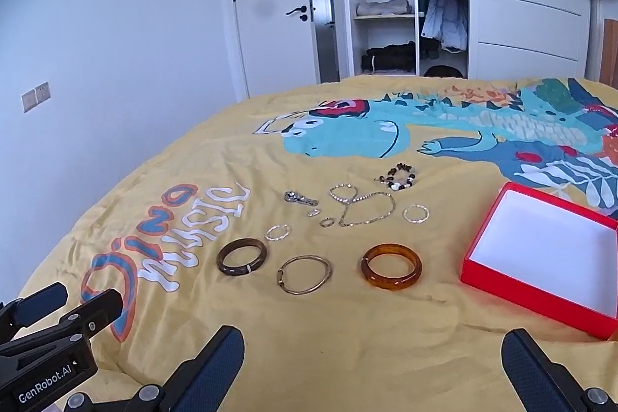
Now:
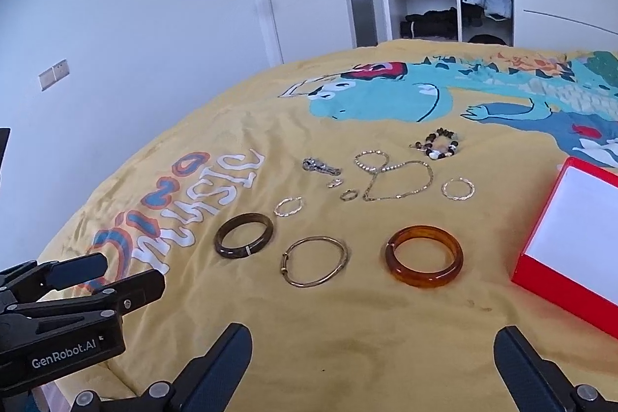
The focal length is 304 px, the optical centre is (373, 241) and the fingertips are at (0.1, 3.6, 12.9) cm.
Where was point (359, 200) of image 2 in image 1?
[336, 226]
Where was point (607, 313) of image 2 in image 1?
[542, 300]
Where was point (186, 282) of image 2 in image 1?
[196, 296]
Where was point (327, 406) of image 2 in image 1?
[325, 381]
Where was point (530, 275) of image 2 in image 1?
[475, 275]
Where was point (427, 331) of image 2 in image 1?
[398, 320]
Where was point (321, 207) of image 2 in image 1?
[305, 232]
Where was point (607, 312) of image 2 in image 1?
[541, 299]
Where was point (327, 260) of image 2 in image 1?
[315, 273]
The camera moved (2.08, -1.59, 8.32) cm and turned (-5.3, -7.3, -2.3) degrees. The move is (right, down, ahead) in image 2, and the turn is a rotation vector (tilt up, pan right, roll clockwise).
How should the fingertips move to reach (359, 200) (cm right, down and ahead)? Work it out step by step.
In image 1: (336, 226)
Lens distortion: small
Without the rotation = (336, 226) rotated by (5.3, 7.3, 2.3) degrees = (376, 197)
Disparity in x = 376 - 359 = 17 px
Pixels from centre = 376 - 373 = 3 px
Depth = (focal length · move right - pixels from centre · move ahead) / disparity = (304 · 2.08 - 3 · 8.32) / 17 = (632.32 - 24.96) / 17 = 607.36 / 17 = 35.7 cm
Right of the camera = (x - centre x) · depth / focal length = (359 - 373) · 35.7 / 304 = -1.6 cm
Down from the camera = (y - centre y) · depth / focal length = (200 - 241) · 35.7 / 304 = -4.8 cm
From the fingertips = (right, down, depth) - fingertips = (-1.6, -4.8, 35.7) - (0.1, 3.6, 12.9) = (-1.7, -8.4, 22.8) cm
Between the fingers? no
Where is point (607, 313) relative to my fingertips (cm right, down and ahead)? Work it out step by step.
In image 1: (542, 300)
Lens distortion: too large to triangulate
Estimated depth ≈ 18.7 cm
Right of the camera ≈ 19.1 cm
Down from the camera ≈ 5.8 cm
From the fingertips = (right, down, depth) - fingertips = (19.1, 5.8, 18.7) - (0.1, 3.6, 12.9) = (19.0, 2.2, 5.8) cm
Between the fingers? no
